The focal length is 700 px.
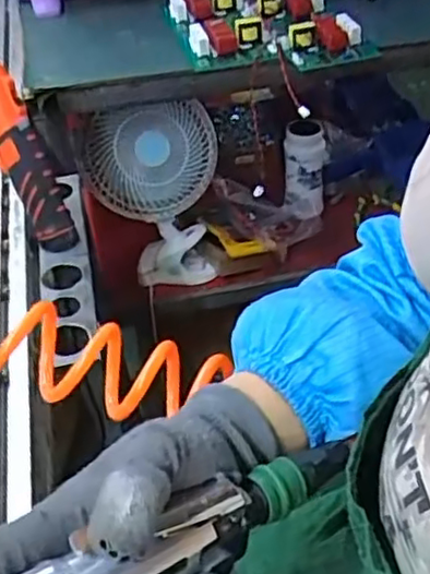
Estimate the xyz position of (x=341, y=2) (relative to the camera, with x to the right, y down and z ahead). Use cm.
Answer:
(18.7, -42.2, 101.6)

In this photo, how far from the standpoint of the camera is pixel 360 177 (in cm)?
135.3

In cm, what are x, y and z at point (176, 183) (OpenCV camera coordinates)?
(-5.9, -16.1, 109.8)

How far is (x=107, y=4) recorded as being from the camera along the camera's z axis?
1.058 meters

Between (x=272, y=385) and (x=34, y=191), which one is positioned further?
(x=34, y=191)

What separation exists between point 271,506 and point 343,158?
43.45 inches

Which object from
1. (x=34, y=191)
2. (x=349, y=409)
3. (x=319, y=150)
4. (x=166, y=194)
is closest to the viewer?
(x=349, y=409)

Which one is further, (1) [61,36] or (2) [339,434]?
(1) [61,36]

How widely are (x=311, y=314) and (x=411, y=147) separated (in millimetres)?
1110

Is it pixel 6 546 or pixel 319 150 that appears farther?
pixel 319 150

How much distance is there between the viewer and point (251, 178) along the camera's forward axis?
1.405 meters

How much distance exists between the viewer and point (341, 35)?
3.021ft

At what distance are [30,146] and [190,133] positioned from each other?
1.343ft

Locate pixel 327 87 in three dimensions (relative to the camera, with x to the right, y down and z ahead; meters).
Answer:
(0.233, -0.410, 1.417)

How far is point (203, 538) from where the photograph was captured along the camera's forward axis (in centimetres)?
30.2

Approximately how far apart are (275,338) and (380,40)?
2.333 ft

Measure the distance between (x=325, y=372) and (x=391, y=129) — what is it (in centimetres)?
111.6

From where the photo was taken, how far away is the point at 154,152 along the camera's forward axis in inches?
42.35

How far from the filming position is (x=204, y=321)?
1.232 metres

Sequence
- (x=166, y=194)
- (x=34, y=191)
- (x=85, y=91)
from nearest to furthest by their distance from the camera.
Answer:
(x=34, y=191), (x=85, y=91), (x=166, y=194)

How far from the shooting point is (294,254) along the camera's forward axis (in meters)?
1.236

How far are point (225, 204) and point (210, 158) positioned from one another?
0.120 meters

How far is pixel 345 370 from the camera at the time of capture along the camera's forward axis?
1.187ft
